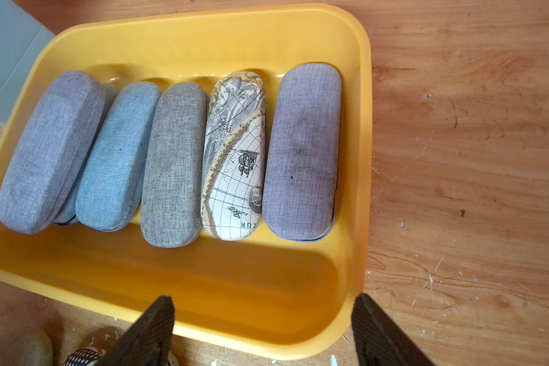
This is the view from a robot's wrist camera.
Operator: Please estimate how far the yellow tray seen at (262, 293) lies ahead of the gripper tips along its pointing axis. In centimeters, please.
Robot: 8.7
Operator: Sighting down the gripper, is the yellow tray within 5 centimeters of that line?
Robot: no
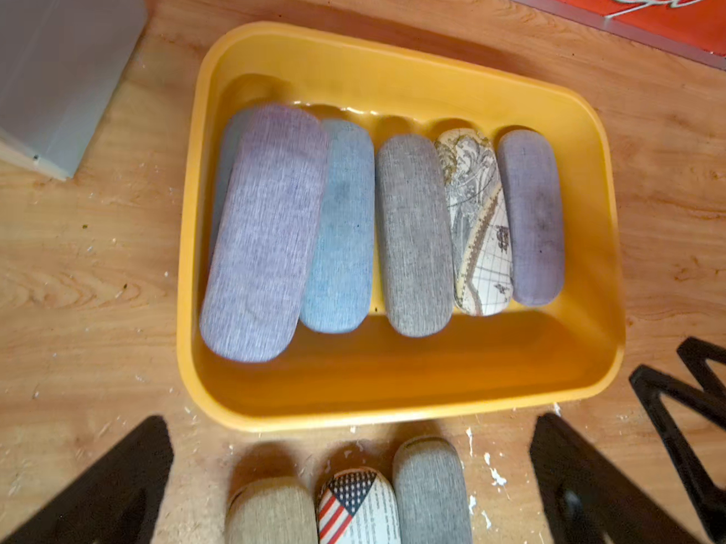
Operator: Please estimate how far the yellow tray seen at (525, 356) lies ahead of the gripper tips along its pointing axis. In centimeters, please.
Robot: 19.6
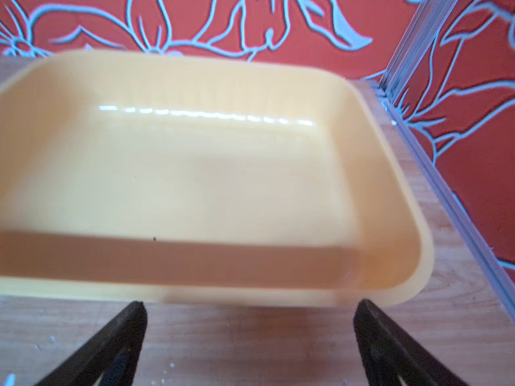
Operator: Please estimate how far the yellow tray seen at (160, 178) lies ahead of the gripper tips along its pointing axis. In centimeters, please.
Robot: 15.7
